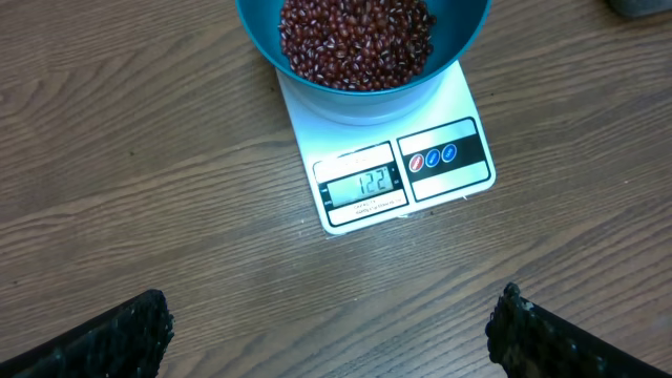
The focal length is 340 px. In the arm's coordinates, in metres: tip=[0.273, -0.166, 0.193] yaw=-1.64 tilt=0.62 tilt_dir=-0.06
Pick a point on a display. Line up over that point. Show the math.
Display: at (368, 184)
Where the gripper would land: (335, 266)
Offset right in the picture: about 0.025 m
Offset up in the picture: about 0.068 m
Picture right, in the arm's axes = (cos(yaw), sin(yaw)) = (cos(-1.64), sin(-1.64)) = (-0.069, -0.998)
Picture up, in the arm's axes = (-sin(yaw), cos(yaw)) = (0.998, -0.069)
Move = offset right * picture right + offset up * picture up = 0.025 * (-0.069, -0.998) + 0.068 * (0.998, -0.069) = (0.066, -0.030) m
Goal = tip + move = (0.273, -0.166) + (0.066, -0.030) = (0.339, -0.196) m
Distance to move = sqrt(0.066^2 + (-0.030)^2) = 0.072 m
Already lined up (within 0.02 m)? 0.072 >= 0.02, so no
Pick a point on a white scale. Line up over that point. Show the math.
White scale: at (391, 167)
Where the gripper would land: (335, 266)
Offset right in the picture: about 0.044 m
Offset up in the picture: about 0.081 m
Picture right, in the arm's axes = (cos(yaw), sin(yaw)) = (cos(-1.64), sin(-1.64)) = (-0.069, -0.998)
Picture up, in the arm's axes = (-sin(yaw), cos(yaw)) = (0.998, -0.069)
Move = offset right * picture right + offset up * picture up = 0.044 * (-0.069, -0.998) + 0.081 * (0.998, -0.069) = (0.078, -0.050) m
Goal = tip + move = (0.273, -0.166) + (0.078, -0.050) = (0.351, -0.216) m
Distance to move = sqrt(0.078^2 + (-0.050)^2) = 0.093 m
Already lined up (within 0.02 m)? 0.093 >= 0.02, so no
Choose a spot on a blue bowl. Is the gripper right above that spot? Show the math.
Blue bowl: at (460, 15)
Where the gripper would land: (335, 266)
Offset right in the picture: about 0.088 m
Offset up in the picture: about 0.182 m
Picture right, in the arm's axes = (cos(yaw), sin(yaw)) = (cos(-1.64), sin(-1.64)) = (-0.069, -0.998)
Picture up, in the arm's axes = (-sin(yaw), cos(yaw)) = (0.998, -0.069)
Move = offset right * picture right + offset up * picture up = 0.088 * (-0.069, -0.998) + 0.182 * (0.998, -0.069) = (0.176, -0.100) m
Goal = tip + move = (0.273, -0.166) + (0.176, -0.100) = (0.449, -0.266) m
Distance to move = sqrt(0.176^2 + (-0.100)^2) = 0.202 m
Lined up (within 0.02 m)? 0.202 >= 0.02, so no
